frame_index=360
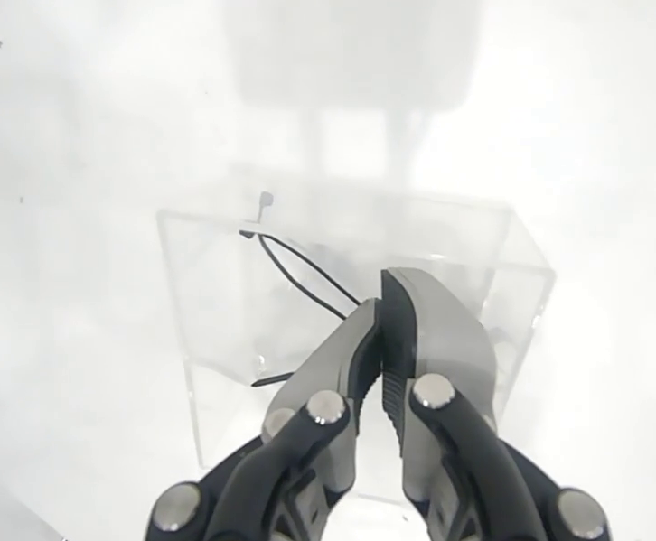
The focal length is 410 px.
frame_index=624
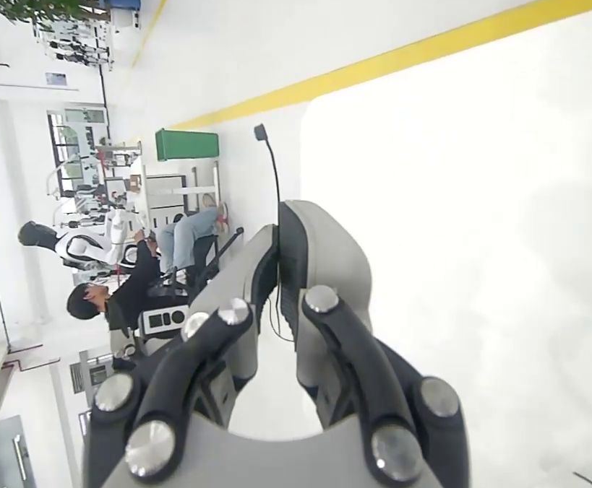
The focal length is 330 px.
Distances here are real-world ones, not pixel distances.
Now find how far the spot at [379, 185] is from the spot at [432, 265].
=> 109 mm
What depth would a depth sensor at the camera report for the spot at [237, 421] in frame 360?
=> 192 mm
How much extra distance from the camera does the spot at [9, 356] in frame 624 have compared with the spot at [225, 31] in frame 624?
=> 3023 mm
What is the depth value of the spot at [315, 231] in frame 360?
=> 139 mm
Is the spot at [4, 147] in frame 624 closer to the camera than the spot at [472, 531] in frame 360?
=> no
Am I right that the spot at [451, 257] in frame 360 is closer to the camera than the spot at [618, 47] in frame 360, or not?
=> no
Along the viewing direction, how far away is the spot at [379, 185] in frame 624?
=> 388 mm
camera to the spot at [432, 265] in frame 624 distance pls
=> 348 mm
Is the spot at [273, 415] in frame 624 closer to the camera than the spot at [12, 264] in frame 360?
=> no
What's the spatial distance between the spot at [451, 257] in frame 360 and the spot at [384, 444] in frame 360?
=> 96 mm
